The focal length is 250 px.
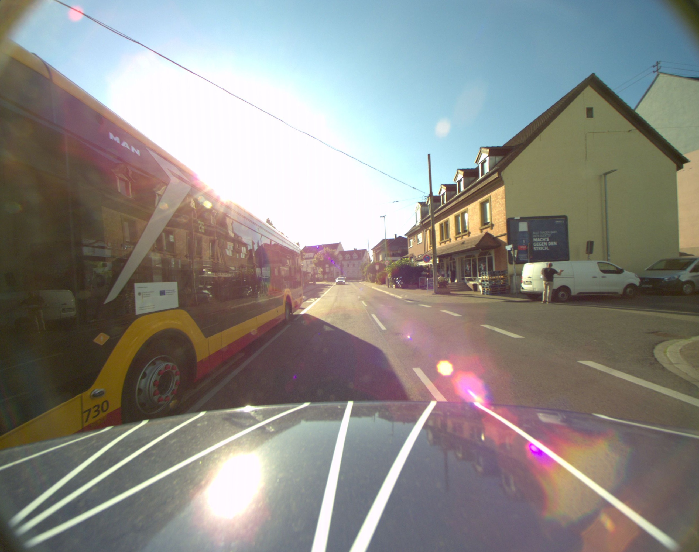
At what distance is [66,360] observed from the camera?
182 cm

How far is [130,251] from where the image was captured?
7.75 feet

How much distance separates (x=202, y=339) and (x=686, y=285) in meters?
19.9

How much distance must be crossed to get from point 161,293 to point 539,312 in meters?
12.4

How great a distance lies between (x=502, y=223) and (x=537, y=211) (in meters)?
2.09

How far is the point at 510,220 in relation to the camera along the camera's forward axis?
14.8m

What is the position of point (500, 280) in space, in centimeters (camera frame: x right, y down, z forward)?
(941, 14, 1541)

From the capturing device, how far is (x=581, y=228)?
1517cm

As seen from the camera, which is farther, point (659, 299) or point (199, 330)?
point (659, 299)

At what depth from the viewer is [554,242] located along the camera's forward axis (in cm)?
1507

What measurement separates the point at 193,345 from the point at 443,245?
79.1ft

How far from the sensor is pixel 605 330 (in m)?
6.81

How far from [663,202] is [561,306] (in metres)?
12.8

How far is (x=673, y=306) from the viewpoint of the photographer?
30.8 feet

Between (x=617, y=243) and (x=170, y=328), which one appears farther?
(x=617, y=243)

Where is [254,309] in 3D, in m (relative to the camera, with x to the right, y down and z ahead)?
(-2.15, 0.67, 5.46)

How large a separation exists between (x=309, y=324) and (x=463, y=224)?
16.9 metres

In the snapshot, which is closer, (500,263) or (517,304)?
(517,304)

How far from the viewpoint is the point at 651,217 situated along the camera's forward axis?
15.5 m

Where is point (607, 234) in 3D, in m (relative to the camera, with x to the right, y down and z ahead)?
(15.81, -2.73, 15.10)

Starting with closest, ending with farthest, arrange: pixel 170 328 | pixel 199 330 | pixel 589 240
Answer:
pixel 170 328
pixel 199 330
pixel 589 240

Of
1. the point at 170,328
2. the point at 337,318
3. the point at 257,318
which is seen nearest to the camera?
the point at 170,328

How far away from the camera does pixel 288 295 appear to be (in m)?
8.80
